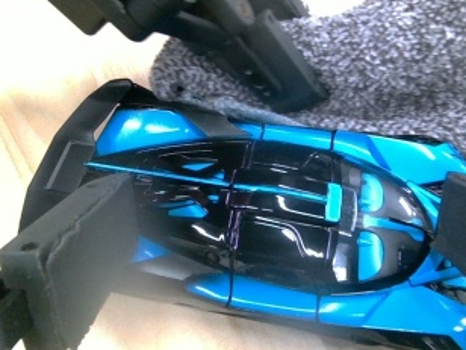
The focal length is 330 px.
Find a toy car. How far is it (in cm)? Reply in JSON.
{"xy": [286, 211], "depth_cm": 9.1}
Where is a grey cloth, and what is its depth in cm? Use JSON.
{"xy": [438, 64], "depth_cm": 10.2}
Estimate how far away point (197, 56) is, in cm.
11.0
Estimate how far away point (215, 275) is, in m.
0.092
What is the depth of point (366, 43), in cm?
10.6
